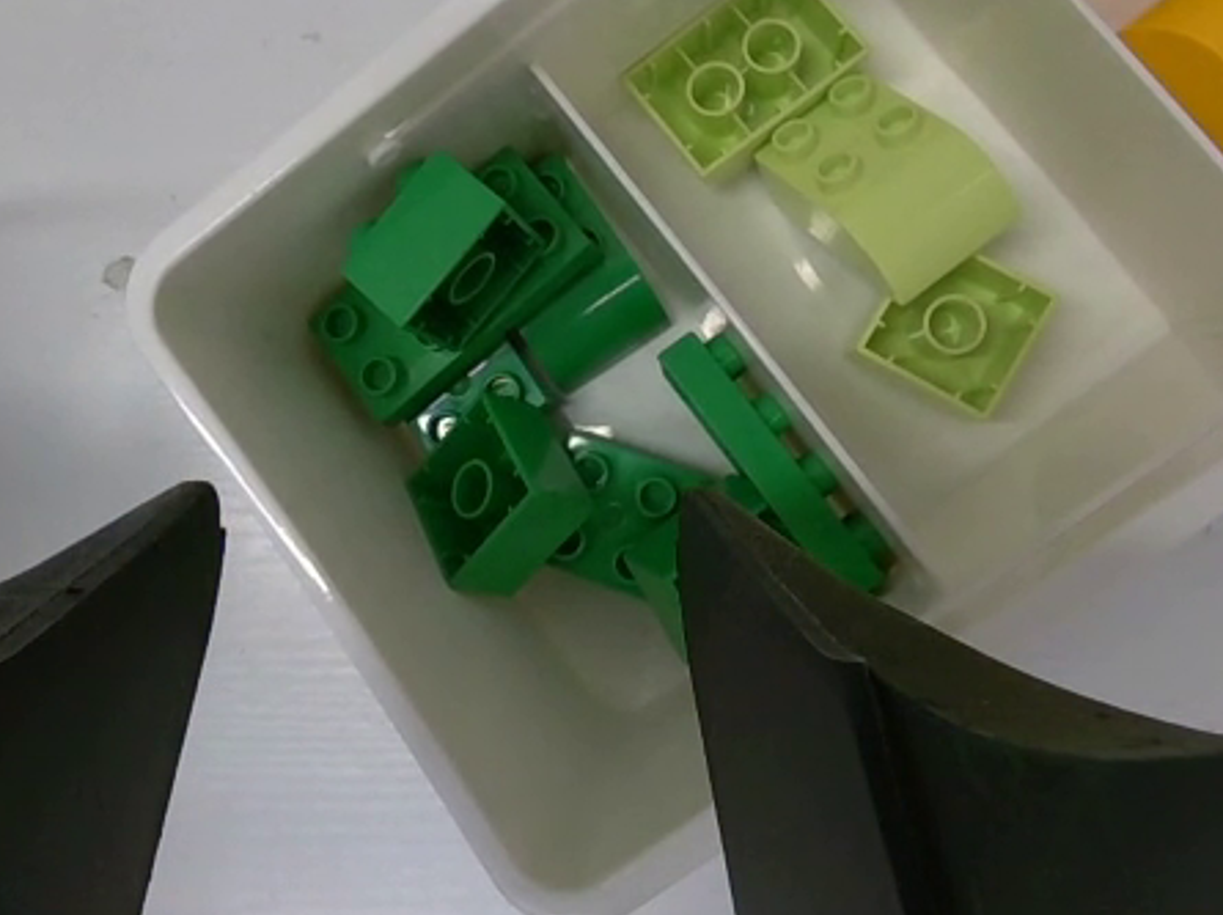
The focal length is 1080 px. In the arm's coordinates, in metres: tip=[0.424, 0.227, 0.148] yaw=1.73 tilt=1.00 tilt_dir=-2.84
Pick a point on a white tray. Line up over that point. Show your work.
White tray: pixel (531, 836)
Where the gripper would land: (537, 509)
Offset right in the picture ≈ 0.004 m
Offset up in the picture ≈ -0.055 m
Picture right, in the arm's axes = (cos(yaw), sin(yaw)) = (cos(1.73), sin(1.73)) = (-0.159, 0.987)
Picture up, in the arm's axes = (-sin(yaw), cos(yaw)) = (-0.987, -0.159)
Move = offset right × picture right + offset up × picture up = 0.004 × (-0.159, 0.987) + (-0.055) × (-0.987, -0.159) = (0.054, 0.013) m
New position = tip + move = (0.424, 0.227) + (0.054, 0.013) = (0.478, 0.240) m
Distance to move = √(0.054² + 0.013²) = 0.056 m
Already lined up (within 0.02 m)? 0.056 ≥ 0.02, so no
